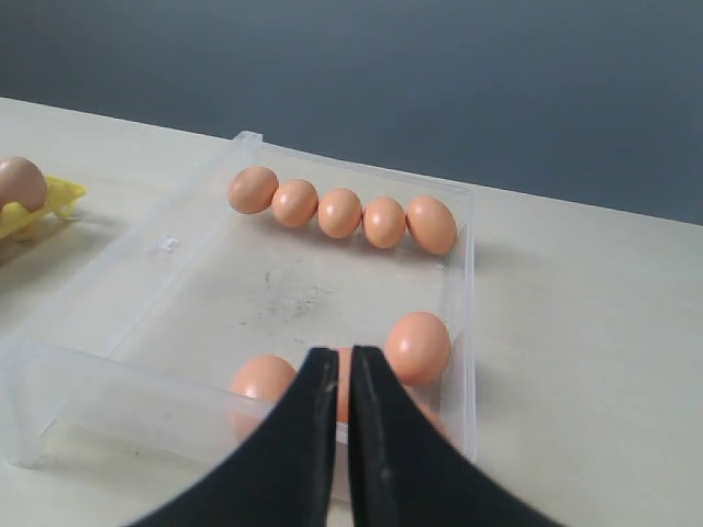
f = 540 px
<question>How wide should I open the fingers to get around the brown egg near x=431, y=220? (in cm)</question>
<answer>The physical width of the brown egg near x=431, y=220 comes out to 4.0 cm.</answer>
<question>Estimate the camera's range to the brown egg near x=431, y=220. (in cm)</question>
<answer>The distance from the camera to the brown egg near x=431, y=220 is 48.2 cm.</answer>
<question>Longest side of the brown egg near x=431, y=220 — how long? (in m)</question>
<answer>In real life, the brown egg near x=431, y=220 is about 0.057 m long.</answer>
